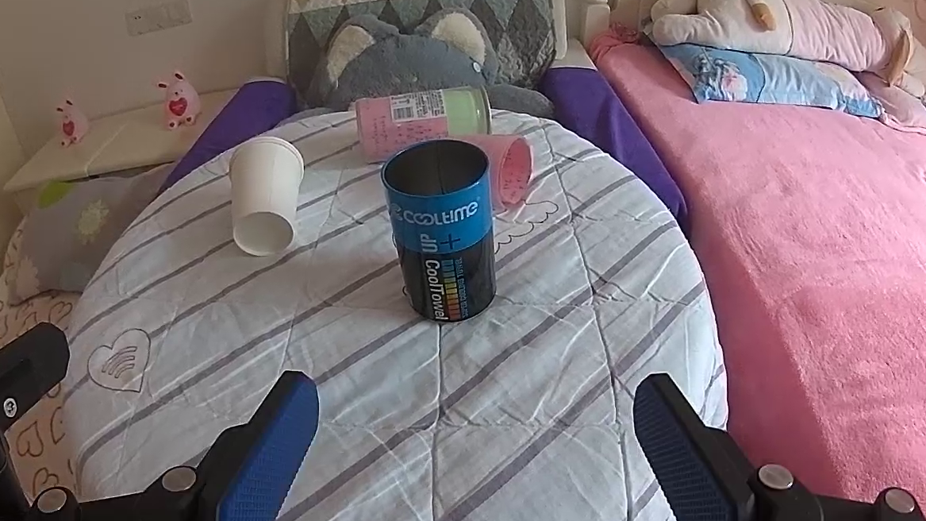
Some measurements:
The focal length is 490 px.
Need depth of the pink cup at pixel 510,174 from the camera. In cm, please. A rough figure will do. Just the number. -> 43
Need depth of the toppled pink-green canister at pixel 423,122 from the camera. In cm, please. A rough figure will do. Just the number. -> 47
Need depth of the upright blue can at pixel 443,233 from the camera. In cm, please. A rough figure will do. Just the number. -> 29
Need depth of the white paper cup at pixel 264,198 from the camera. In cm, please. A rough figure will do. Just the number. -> 38
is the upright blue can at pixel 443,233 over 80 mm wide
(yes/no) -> no
